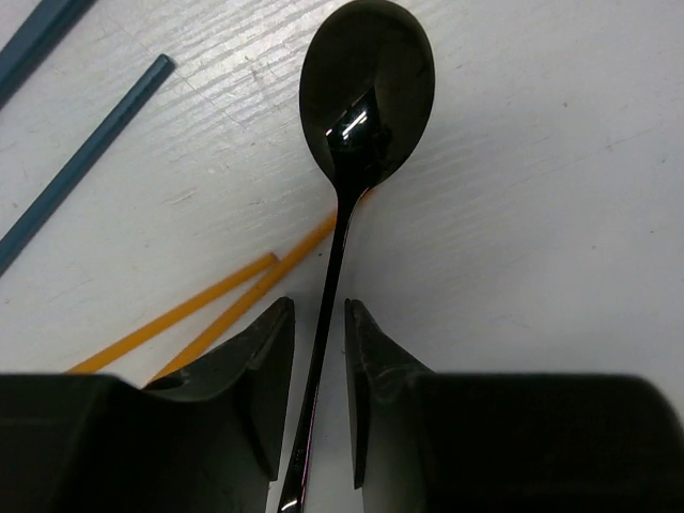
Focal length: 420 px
(1) Give an estimate of the distance between the spot at pixel (290, 481) and the black spoon near (369, 80).
Solution: Somewhere around 0.157 m.
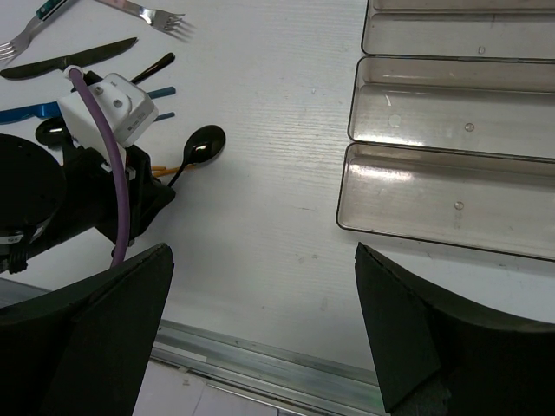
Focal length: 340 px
(2) Give an estimate of the distance between the spoon near (205, 142) and the metal rail near (286, 368).
Solution: Somewhere around 0.269 m.
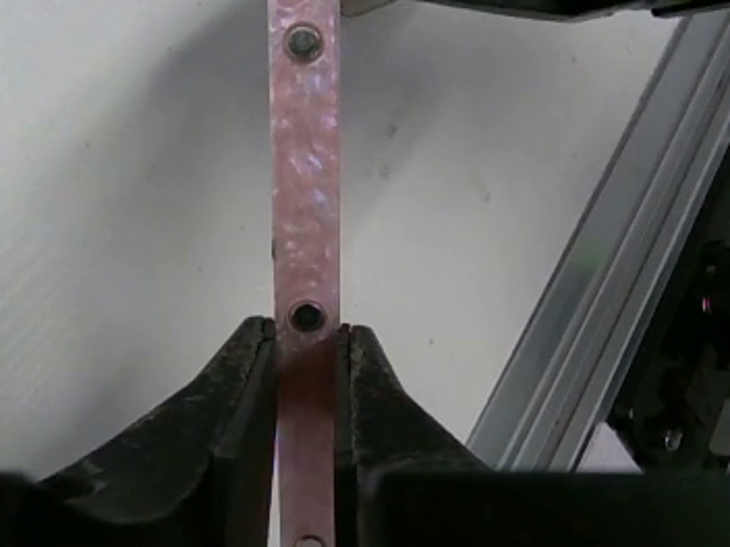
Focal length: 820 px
(3) Give an estimate of the distance between the pink-handled utensil near (307, 156) and the spot at pixel (494, 137).
Solution: Somewhere around 0.219 m.
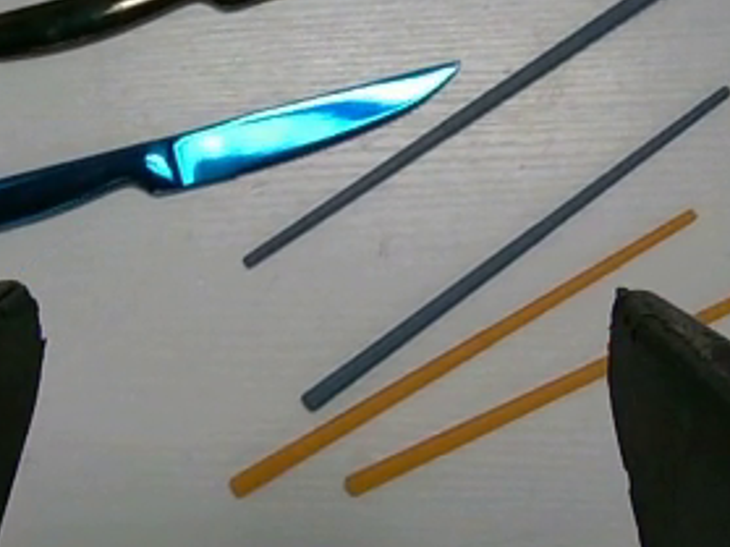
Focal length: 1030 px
(4) Give an estimate of the distance between the spot at pixel (409, 116) and the blue knife near (168, 158).
Solution: Somewhere around 0.087 m.
